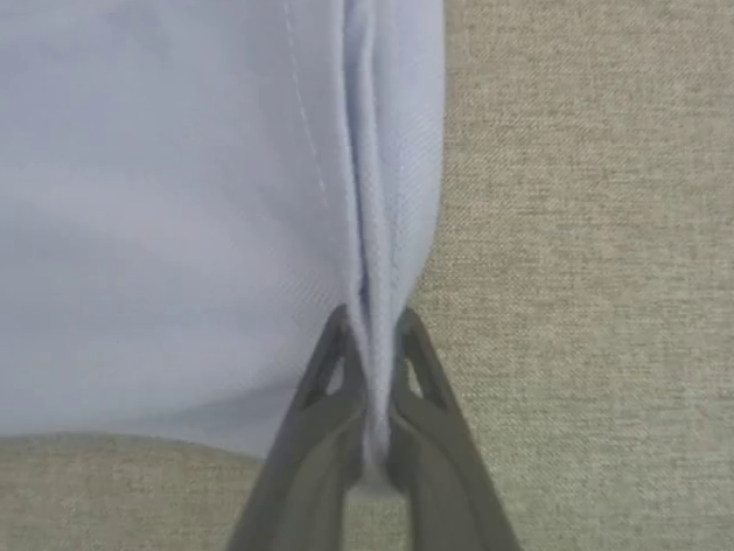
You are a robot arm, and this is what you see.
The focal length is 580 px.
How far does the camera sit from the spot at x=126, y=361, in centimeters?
The camera is 12.9 centimeters from the spot at x=126, y=361.
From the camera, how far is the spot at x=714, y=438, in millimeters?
I'd estimate 130 millimeters.
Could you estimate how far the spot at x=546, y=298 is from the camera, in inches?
5.2 inches or so.
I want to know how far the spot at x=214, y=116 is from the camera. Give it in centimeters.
13.3 centimeters, roughly.
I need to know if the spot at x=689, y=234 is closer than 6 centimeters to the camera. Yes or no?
no
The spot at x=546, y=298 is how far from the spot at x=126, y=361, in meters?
Close to 0.096 meters.
